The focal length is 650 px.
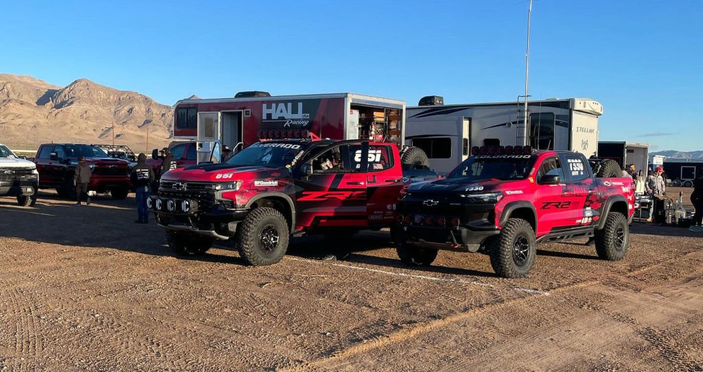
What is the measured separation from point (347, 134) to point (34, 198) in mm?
8767

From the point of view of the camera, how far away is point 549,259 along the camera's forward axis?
1074cm

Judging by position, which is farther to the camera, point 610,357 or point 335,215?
point 335,215

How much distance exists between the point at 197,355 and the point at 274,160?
5303 millimetres

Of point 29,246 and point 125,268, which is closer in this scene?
point 125,268

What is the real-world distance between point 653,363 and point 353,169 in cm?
612

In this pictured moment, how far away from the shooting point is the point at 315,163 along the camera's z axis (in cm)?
1048

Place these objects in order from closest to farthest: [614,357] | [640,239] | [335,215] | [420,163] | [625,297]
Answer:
[614,357]
[625,297]
[335,215]
[640,239]
[420,163]

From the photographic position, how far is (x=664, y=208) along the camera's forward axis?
17375mm

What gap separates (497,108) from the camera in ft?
62.1

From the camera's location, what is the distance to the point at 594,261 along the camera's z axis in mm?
10617

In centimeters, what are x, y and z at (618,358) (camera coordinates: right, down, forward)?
(224, 144, 543)

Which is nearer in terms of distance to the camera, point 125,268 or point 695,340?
point 695,340

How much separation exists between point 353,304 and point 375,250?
444cm

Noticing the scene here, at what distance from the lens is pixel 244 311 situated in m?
6.70

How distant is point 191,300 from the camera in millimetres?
7137

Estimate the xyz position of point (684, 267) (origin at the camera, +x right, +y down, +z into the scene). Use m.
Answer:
(5.19, 1.27, 10.13)

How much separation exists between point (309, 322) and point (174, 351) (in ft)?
4.68

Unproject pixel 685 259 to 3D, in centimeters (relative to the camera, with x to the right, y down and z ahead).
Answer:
(561, 124, 1091)

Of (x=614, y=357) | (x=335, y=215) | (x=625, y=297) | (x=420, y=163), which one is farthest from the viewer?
(x=420, y=163)

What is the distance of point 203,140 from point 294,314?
509 inches

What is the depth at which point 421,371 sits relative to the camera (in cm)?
499

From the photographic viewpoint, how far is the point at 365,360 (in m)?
5.21
